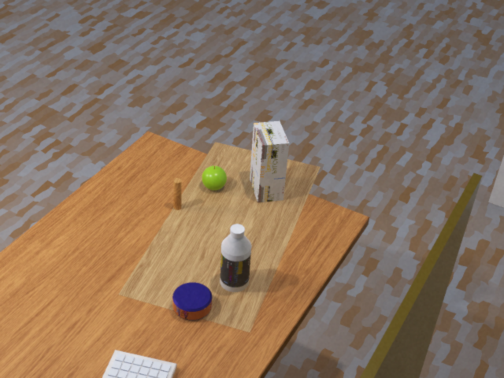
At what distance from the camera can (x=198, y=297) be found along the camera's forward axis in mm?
1630

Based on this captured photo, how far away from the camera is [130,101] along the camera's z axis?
3.454 metres

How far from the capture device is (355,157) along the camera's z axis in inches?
126.83

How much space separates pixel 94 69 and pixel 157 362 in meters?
2.396

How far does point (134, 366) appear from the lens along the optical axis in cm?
150.4

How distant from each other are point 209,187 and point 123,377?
608 mm

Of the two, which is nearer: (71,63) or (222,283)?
(222,283)

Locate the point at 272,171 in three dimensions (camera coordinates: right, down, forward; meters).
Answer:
(0.052, -0.044, 1.881)

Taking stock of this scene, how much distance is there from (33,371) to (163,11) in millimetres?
2978

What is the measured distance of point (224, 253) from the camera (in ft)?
5.362

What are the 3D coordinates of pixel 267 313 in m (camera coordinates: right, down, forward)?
(0.033, 0.271, 1.651)

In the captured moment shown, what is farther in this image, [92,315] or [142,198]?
[142,198]

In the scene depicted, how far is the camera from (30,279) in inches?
66.54

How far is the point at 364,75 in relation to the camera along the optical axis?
374.7cm

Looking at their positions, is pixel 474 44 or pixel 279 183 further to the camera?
pixel 474 44

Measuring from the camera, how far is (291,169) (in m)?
2.052

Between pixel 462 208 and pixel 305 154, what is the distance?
64.12 inches
